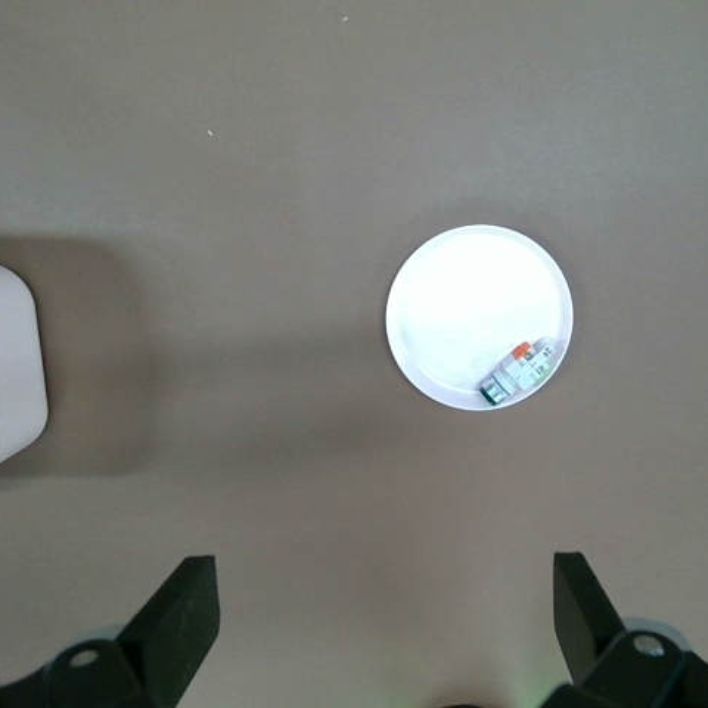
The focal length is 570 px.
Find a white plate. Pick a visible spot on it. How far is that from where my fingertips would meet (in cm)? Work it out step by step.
Where the fingertips would meet: at (386, 563), depth ≈ 16.4 cm
White plate: at (481, 291), depth ≈ 57.4 cm
Forward = object depth - fingertip depth = 57.4 - 16.4 = 41.0 cm
Right of the fingertips ≈ 6.9 cm
Down from the fingertips ≈ -12.5 cm
Straight-line distance = √(forward² + right² + down²) = √(41.0² + 6.9² + (-12.5)²) = 43.4 cm
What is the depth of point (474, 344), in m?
0.58
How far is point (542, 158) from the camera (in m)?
0.55
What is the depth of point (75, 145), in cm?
55.5
